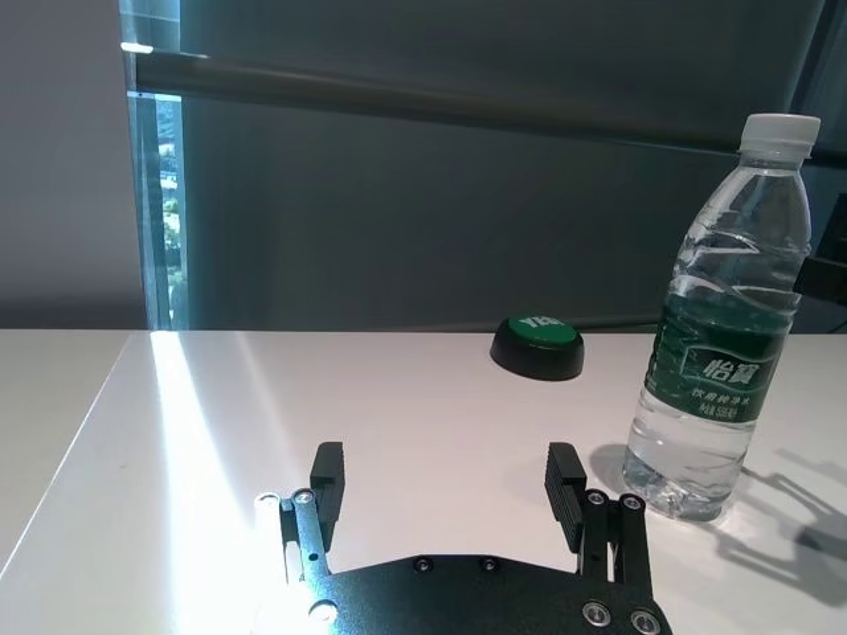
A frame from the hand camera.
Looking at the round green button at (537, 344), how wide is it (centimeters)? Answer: Around 8.3cm across.
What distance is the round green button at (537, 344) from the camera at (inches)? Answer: Its depth is about 18.2in.
